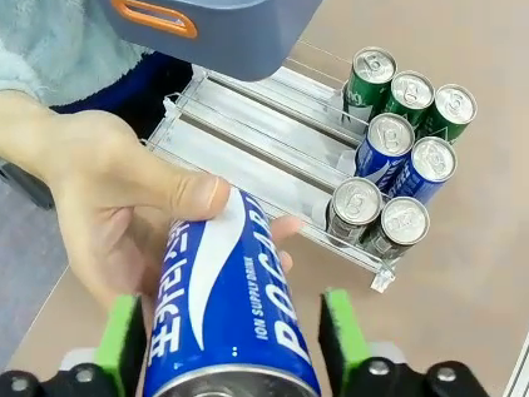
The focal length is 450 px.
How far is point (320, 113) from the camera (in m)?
0.629
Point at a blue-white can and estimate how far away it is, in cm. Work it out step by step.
Position in the image: (384, 150)
Endpoints: (364, 141), (405, 160)
Apparent size = √((405 - 364)² + (160 - 141)²) = 45 px
Actual size ≈ 4.9 cm
Distance = focal length × actual size / apparent size = 450 × 4.9 / 45 = 49.0 cm
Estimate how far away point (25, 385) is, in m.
0.089
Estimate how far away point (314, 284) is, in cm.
54.6
